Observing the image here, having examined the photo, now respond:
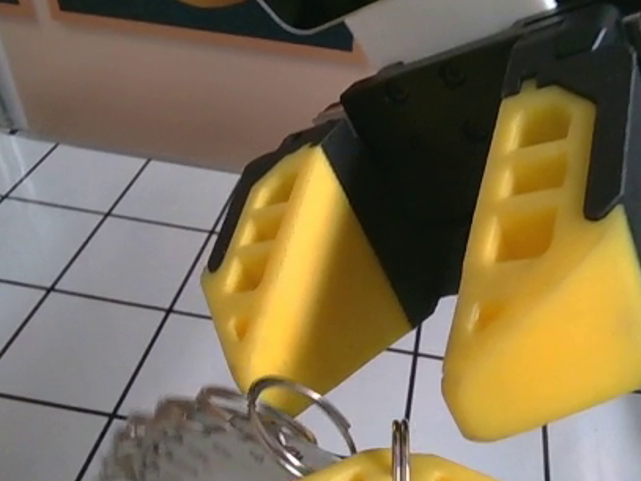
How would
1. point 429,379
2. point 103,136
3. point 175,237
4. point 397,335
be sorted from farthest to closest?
1. point 103,136
2. point 175,237
3. point 429,379
4. point 397,335

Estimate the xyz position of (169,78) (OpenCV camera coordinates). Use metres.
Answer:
(-0.162, -0.175, 0.700)

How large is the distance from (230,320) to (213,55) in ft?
1.935

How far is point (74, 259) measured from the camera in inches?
21.88

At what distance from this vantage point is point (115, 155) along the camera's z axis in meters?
0.675

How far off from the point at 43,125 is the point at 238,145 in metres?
0.239

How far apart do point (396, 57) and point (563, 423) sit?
0.366 m

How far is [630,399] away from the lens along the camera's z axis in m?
0.452

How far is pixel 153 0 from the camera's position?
0.650m

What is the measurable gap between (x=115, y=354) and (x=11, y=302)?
10.5 cm

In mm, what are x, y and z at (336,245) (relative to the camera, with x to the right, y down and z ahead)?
(4, 1, 147)

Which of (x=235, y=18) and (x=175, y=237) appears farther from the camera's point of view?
(x=235, y=18)

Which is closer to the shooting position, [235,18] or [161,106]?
[235,18]

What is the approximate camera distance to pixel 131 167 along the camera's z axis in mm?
659

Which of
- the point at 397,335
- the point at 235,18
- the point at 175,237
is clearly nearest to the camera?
the point at 397,335

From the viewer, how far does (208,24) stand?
0.653 m

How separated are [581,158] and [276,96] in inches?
23.99

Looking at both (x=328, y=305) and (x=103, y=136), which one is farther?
(x=103, y=136)

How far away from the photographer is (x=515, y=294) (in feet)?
0.299

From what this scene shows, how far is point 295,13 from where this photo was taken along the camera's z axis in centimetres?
14.8

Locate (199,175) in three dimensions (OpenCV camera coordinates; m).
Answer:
(-0.122, -0.065, 0.654)

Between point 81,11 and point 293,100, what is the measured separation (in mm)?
233

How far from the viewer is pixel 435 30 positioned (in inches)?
5.91
